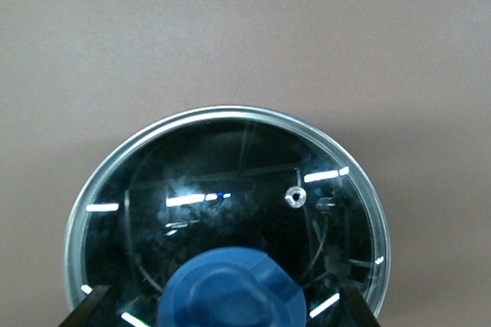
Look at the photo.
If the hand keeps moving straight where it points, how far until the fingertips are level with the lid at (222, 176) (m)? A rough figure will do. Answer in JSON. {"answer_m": 0.04}
